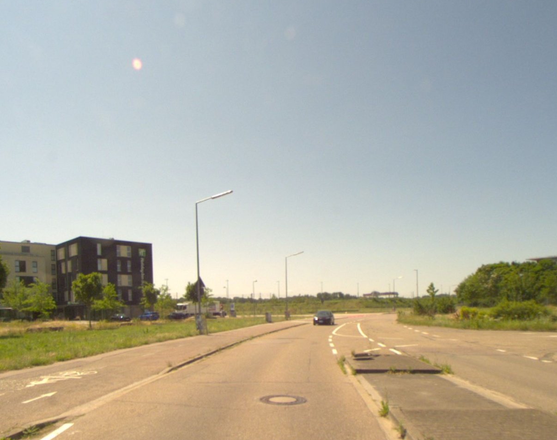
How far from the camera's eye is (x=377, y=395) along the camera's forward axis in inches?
306

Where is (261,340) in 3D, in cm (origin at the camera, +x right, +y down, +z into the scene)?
(-93, 652, 2215)

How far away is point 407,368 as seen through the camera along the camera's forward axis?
10629 mm

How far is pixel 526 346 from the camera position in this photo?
59.0 ft

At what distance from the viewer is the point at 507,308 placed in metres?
31.3

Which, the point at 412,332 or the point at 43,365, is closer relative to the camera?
the point at 43,365

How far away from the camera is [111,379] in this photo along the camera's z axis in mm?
9414

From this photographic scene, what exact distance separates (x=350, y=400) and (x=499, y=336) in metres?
20.5

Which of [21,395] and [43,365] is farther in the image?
[43,365]

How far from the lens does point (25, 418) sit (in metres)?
5.89

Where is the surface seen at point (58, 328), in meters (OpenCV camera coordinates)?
(-18.51, 8.96, 33.13)

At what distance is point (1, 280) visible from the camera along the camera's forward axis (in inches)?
1084

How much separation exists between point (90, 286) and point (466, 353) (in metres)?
34.1

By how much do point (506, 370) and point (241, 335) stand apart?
16.2 m

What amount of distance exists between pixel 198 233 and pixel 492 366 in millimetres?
18812

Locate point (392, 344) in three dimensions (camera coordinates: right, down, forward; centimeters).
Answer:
(528, 578, 1912)

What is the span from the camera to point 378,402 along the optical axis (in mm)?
7211

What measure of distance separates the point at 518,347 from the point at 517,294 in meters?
17.0

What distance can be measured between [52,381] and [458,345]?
54.3 feet

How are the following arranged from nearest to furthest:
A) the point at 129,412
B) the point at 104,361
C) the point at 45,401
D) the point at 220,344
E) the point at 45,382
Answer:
1. the point at 129,412
2. the point at 45,401
3. the point at 45,382
4. the point at 104,361
5. the point at 220,344

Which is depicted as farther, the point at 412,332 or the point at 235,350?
the point at 412,332

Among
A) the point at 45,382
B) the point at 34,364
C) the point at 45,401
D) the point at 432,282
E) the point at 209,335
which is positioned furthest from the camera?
the point at 432,282

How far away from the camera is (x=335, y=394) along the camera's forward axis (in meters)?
7.80
